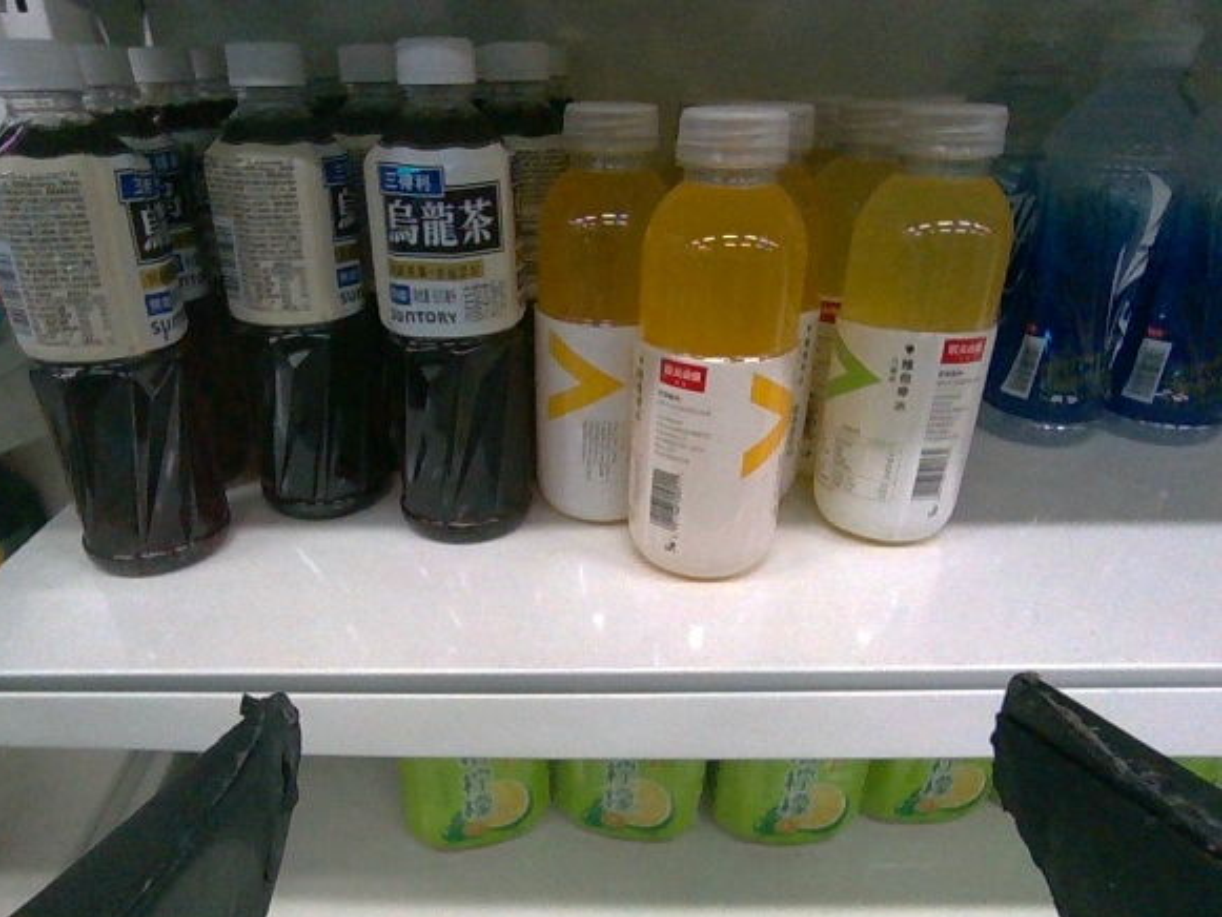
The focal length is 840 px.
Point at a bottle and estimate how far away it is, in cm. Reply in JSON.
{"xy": [724, 247], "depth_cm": 30.4}
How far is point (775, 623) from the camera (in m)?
0.342
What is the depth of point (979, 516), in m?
0.416
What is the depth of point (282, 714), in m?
0.095
